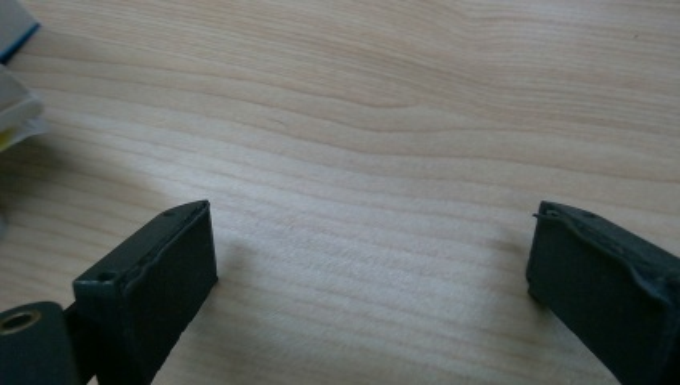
Query: Please tell me the depth of pixel (183, 24) as seen from the camera.
Result: About 5.5 in
Query: Estimate how far from the lens pixel (671, 164) is.
Result: About 4.3 in
Query: If I'm looking through this camera, how far away is pixel (514, 26)?
Result: About 5.3 in
